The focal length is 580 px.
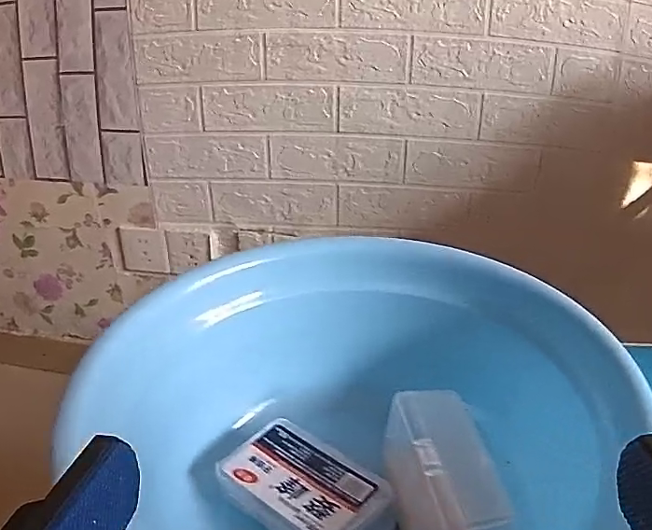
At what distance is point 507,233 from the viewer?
85.5 centimetres

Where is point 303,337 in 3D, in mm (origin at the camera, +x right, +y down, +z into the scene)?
(-13, 42, 333)

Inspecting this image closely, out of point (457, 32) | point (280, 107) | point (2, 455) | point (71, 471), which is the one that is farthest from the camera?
point (2, 455)

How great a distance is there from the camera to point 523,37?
2.273ft

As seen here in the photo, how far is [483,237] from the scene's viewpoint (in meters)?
0.865

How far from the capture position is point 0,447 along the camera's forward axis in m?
1.002

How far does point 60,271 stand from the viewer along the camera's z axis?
1.002 m

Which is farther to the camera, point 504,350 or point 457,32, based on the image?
point 457,32

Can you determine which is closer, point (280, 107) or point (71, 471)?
point (71, 471)

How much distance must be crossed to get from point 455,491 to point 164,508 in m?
0.138

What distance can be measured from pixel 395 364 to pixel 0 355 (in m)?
1.137

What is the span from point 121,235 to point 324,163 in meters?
0.377

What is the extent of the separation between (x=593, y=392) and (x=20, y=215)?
992 mm

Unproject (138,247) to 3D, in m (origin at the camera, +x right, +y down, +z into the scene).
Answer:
(-0.322, -0.030, 0.949)

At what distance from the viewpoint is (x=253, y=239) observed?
913 millimetres

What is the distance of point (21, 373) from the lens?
1.157m

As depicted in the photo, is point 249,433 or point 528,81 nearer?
point 249,433

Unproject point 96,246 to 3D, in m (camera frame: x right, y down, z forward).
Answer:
(-0.407, -0.033, 0.961)

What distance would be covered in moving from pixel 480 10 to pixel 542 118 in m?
0.178

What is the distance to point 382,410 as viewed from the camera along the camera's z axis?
33.5 cm

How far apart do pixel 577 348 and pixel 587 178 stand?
61.3cm

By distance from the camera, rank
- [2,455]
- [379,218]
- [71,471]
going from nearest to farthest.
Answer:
[71,471]
[379,218]
[2,455]

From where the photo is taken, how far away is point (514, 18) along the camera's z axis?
0.680 meters
